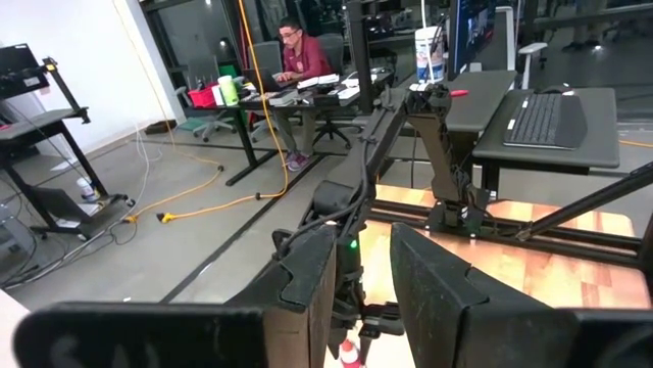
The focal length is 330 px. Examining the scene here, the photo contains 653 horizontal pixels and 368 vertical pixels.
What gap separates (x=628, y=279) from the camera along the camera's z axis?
0.610 meters

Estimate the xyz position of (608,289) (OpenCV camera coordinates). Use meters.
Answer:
(0.512, 0.188, 0.600)

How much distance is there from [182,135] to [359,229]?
517.4 centimetres

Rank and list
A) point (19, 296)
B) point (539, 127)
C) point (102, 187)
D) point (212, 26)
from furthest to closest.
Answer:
point (212, 26) → point (102, 187) → point (19, 296) → point (539, 127)

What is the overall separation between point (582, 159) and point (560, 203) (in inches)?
58.44

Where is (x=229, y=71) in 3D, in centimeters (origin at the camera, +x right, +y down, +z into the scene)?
(-93.5, -108.0, 305.8)

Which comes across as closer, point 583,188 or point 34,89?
point 583,188

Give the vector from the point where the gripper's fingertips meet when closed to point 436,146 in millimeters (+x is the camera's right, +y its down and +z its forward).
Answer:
(193, -97, 519)

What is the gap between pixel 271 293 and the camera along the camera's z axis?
63mm

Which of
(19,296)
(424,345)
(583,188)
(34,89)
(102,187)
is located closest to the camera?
(424,345)

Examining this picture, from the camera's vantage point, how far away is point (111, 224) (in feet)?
9.892

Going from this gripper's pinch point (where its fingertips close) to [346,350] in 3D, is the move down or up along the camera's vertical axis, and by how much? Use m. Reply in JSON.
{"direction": "down", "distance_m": 0.230}

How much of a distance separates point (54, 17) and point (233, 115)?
278.0 cm

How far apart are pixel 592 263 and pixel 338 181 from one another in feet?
1.887

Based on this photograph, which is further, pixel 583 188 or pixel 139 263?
pixel 139 263

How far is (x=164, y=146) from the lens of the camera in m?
4.640

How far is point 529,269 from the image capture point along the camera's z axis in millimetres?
673

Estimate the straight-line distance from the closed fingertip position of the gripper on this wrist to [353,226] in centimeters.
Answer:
32.1

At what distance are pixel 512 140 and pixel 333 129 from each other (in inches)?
104.15

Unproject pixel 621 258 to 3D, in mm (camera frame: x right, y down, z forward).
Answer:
(570, 138, 637)

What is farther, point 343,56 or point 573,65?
point 573,65

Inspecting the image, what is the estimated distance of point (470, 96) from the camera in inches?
46.86

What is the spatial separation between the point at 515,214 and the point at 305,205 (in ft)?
6.560

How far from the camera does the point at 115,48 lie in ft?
14.359

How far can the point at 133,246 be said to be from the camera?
2652 mm

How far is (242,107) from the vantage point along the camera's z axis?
2.606m

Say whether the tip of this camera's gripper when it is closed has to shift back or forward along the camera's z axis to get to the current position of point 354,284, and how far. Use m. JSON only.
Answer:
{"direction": "forward", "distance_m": 0.347}
